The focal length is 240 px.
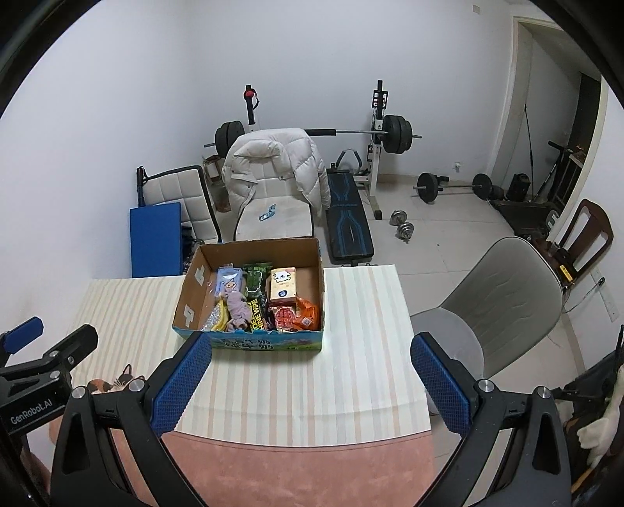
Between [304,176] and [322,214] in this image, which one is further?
[322,214]

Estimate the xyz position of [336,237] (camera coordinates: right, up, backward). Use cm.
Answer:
(17.0, 19.0, -163.0)

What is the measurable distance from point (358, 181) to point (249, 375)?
201.4cm

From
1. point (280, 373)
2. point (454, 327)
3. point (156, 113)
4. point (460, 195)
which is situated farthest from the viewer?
point (460, 195)

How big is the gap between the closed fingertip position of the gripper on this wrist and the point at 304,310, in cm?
40.5

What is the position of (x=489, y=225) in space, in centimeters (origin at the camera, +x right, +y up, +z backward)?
(178.3, 39.8, -190.5)

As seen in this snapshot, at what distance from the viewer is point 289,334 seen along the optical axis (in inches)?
17.69

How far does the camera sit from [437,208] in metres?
2.048

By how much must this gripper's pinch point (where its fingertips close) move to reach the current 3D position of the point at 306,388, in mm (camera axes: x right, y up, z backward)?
(-13, -231, -345)

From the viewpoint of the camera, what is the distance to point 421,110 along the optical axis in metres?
1.704

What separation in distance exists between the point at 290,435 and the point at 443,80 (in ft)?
8.402

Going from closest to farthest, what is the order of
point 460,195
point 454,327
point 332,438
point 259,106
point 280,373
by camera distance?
point 332,438, point 280,373, point 454,327, point 259,106, point 460,195

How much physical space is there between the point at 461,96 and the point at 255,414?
105.56 inches

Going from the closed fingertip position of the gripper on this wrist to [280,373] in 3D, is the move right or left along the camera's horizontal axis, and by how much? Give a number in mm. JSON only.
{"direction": "left", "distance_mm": 72}

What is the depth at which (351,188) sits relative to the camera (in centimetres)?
189.1

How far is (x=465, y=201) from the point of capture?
2153mm

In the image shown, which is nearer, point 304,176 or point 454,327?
point 454,327

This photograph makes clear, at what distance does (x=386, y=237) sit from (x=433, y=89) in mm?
1484

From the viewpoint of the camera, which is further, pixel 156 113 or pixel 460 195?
pixel 460 195

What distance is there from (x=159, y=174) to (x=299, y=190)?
0.814m

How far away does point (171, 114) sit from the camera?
118.4cm

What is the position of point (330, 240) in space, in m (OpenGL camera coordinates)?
(0.130, 0.172, -1.639)

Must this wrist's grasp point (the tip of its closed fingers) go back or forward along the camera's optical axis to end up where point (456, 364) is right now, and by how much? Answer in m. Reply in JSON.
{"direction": "back", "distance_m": 0.050}

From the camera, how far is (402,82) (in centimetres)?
150.6

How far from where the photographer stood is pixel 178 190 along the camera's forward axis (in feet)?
3.462

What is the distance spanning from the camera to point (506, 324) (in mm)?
631

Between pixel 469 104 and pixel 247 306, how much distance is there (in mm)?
2567
